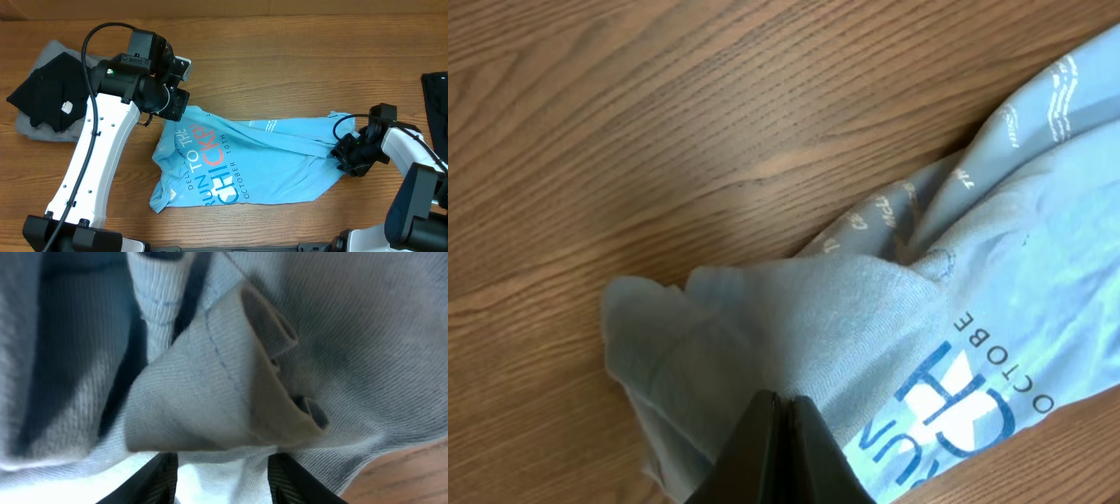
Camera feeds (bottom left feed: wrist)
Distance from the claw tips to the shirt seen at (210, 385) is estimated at 4.7 centimetres.
